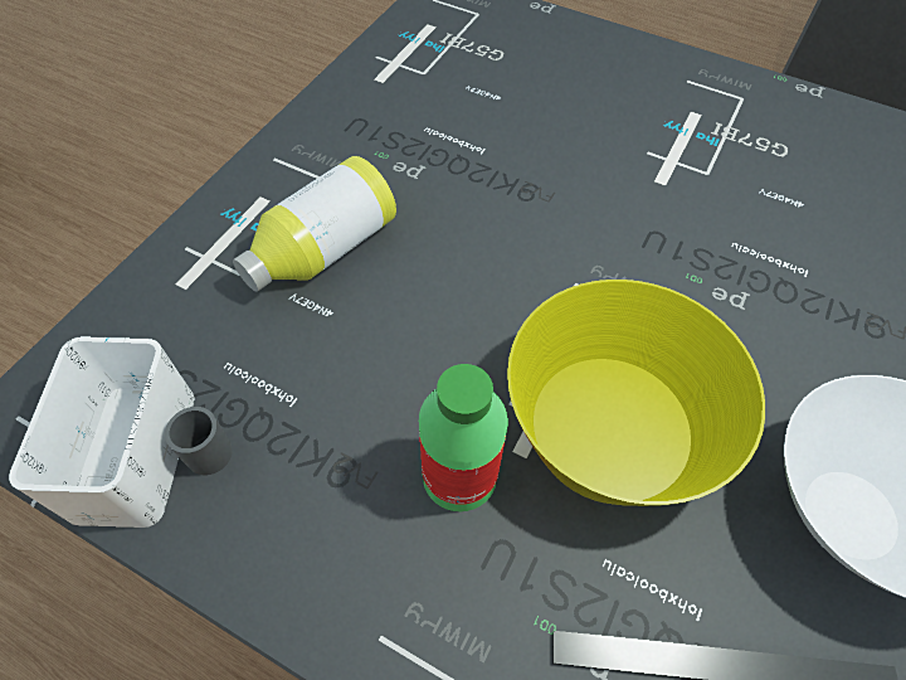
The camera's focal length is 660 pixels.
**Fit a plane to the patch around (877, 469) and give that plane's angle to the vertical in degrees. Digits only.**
37

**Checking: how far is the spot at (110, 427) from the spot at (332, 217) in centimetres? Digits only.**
22

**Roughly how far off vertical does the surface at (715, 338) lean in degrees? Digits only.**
17

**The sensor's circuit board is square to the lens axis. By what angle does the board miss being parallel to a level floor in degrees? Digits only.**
33

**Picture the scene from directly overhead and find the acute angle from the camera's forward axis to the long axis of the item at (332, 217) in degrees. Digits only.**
43

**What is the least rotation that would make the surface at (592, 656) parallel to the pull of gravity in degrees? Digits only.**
90

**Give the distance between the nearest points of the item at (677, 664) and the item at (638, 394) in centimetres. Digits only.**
8

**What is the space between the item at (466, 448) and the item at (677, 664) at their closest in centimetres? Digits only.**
9

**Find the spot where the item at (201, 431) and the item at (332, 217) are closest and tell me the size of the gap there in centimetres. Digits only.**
11

